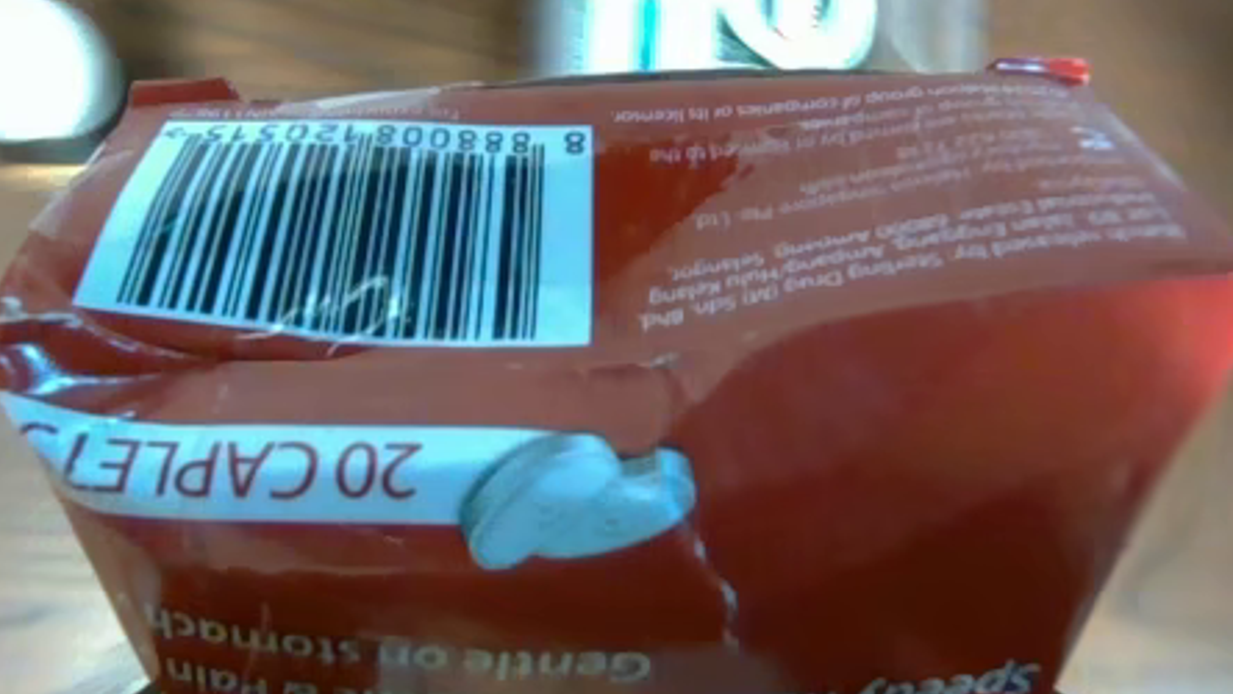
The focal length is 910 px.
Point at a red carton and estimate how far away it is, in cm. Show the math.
Pixel: (601, 409)
Endpoints: (48, 469), (1178, 442)
Size in pixels = sqrt((1178 - 48)**2 + (469 - 442)**2) = 1130 px
Actual size ~ 6.9 cm
Depth = focal length * actual size / size in pixels = 910 * 6.9 / 1130 = 5.6 cm
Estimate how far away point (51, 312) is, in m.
0.057
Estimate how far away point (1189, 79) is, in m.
0.436
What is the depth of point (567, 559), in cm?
5.2
